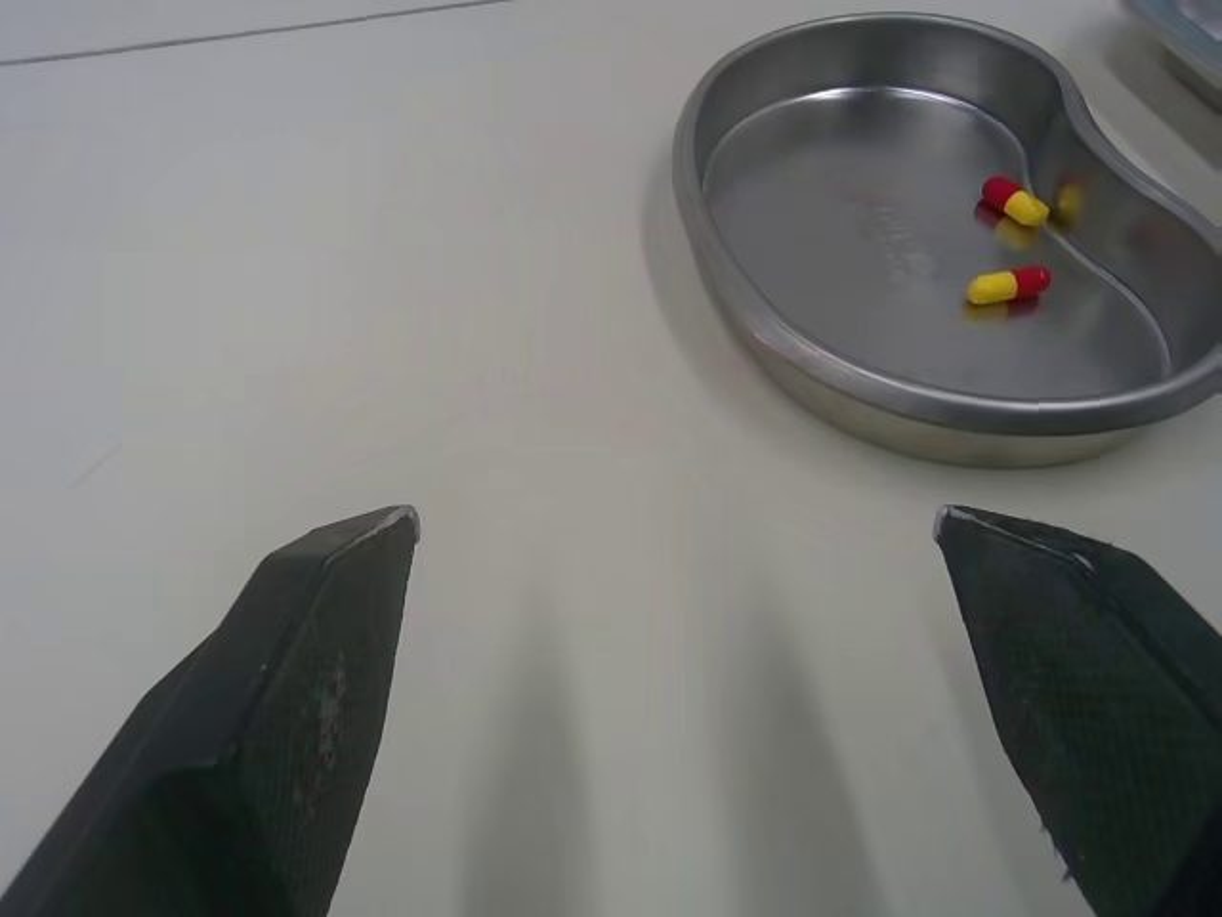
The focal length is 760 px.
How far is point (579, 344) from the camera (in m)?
0.192
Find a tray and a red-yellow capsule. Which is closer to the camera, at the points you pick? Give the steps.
Tray: pixel (837, 148), depth ≈ 23.6 cm
Red-yellow capsule: pixel (1024, 281), depth ≈ 18.7 cm
Comparison: 18.7 < 23.6
Answer: red-yellow capsule
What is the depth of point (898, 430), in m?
0.157
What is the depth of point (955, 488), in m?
0.160
